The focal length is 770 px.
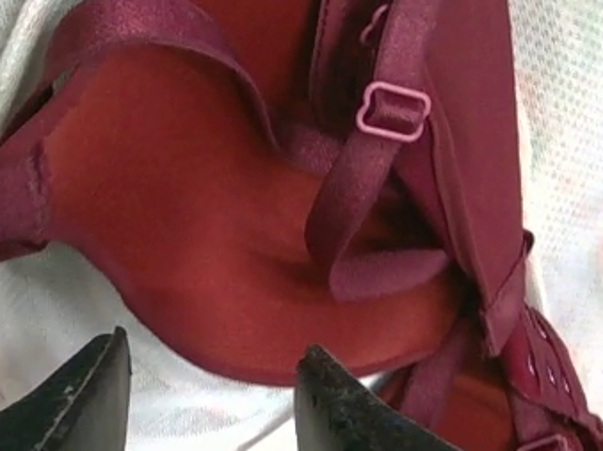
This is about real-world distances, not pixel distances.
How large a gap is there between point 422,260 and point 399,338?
2.4cm

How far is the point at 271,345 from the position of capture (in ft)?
0.58

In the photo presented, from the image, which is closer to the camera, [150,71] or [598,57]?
[150,71]

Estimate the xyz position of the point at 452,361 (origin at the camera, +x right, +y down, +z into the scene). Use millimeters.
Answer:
(41, 38, 218)

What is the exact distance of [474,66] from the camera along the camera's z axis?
0.600 feet

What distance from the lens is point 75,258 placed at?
15.6 centimetres

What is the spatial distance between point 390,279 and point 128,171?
0.08 meters

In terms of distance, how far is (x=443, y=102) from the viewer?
176 mm

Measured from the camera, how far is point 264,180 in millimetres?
167

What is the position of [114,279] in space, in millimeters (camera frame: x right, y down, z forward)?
(-35, 10, 140)

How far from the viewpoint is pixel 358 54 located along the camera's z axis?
0.16 meters

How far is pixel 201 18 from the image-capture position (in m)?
0.14

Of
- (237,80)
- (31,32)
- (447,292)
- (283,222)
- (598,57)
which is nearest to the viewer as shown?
(31,32)

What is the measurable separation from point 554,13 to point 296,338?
0.13 m

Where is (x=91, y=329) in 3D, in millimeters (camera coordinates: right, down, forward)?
(-46, 23, 165)

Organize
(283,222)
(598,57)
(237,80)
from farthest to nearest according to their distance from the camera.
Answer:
(598,57) → (283,222) → (237,80)

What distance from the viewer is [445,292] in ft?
0.68

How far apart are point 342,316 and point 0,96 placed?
0.328 feet

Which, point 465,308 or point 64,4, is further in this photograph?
point 465,308

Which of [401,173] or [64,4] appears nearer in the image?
[64,4]

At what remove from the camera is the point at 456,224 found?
188 millimetres
